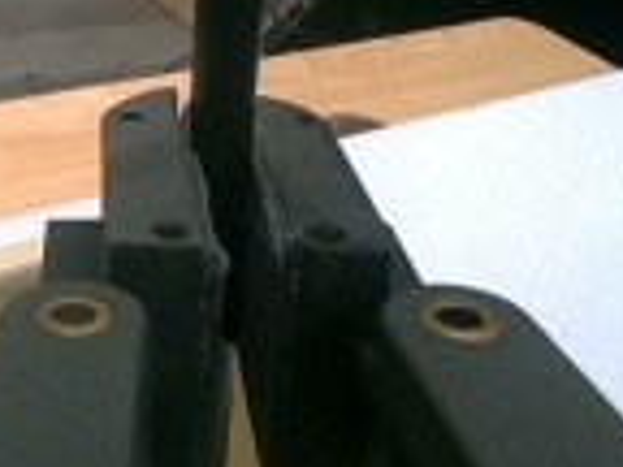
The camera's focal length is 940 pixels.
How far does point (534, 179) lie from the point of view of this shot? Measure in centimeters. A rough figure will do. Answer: ~45 centimeters.
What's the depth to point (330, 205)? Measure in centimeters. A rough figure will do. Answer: ~9 centimeters.
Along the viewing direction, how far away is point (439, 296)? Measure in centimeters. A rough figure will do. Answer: ~8 centimeters.
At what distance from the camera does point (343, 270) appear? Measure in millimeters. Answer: ~82 millimeters.
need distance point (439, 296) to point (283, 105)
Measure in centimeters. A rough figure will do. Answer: ~4 centimeters.
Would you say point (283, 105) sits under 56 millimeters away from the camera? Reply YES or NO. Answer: NO.
